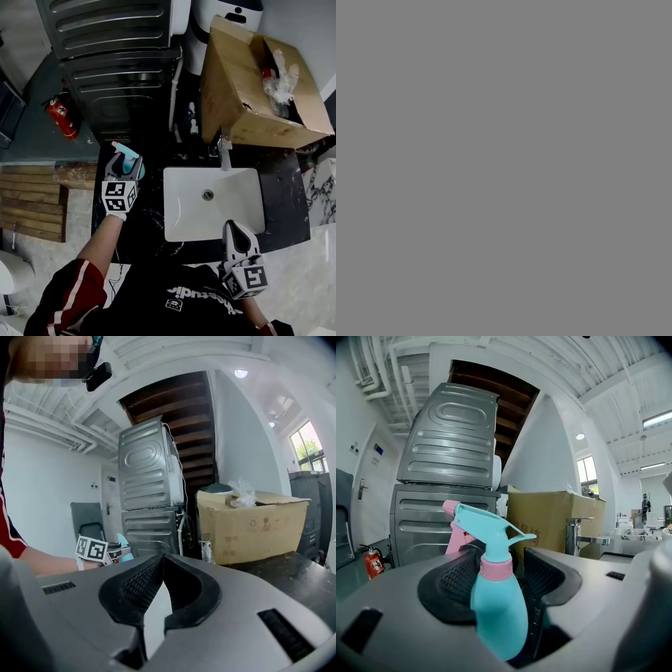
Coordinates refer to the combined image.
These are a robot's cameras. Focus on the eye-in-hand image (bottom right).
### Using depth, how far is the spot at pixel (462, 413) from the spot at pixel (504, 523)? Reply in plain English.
approx 68.8 cm

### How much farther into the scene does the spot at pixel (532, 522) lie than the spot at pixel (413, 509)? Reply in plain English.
18.8 cm.

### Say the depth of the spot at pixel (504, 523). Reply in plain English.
Depth: 10.1 cm.

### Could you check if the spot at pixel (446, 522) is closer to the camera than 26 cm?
No.

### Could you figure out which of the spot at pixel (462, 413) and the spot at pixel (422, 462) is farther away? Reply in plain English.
The spot at pixel (462, 413), by depth.

